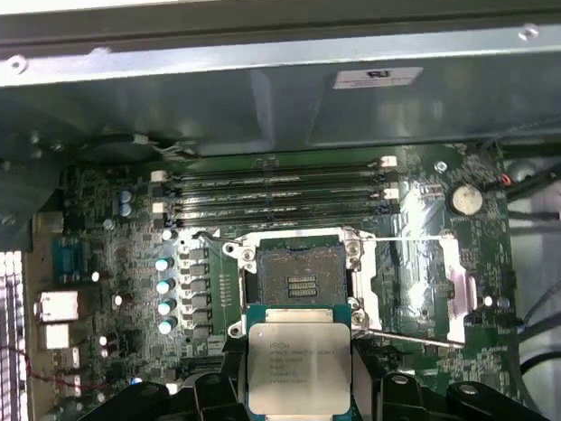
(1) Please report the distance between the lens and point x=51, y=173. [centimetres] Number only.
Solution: 20
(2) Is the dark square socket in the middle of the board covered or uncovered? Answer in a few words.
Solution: It is uncovered.
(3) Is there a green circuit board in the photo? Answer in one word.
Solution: Yes
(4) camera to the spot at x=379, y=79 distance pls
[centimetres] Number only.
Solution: 14
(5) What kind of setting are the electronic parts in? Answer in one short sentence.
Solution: They are inside an open metal computer case.
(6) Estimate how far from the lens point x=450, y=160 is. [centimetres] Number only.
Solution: 25
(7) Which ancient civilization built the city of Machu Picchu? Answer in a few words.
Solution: The Inca
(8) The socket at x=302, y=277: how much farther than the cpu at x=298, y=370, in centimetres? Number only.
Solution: 9
